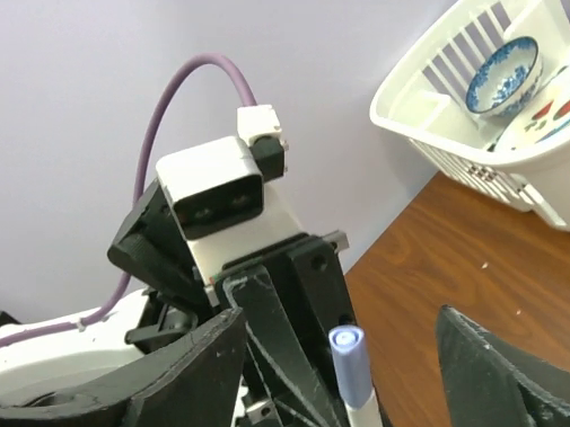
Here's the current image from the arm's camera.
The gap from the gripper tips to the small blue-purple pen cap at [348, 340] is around 9 mm.
